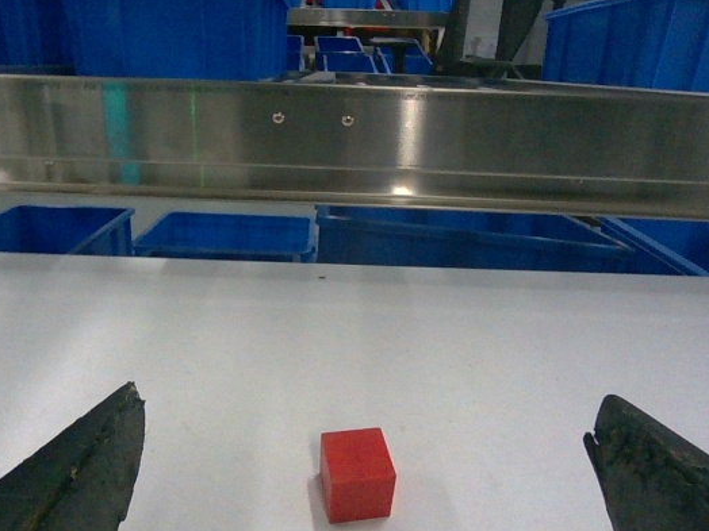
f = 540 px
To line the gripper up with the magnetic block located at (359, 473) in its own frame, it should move 1.0 cm to the right and 15.9 cm down.
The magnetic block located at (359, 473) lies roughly 20.0 cm from the fingertips.
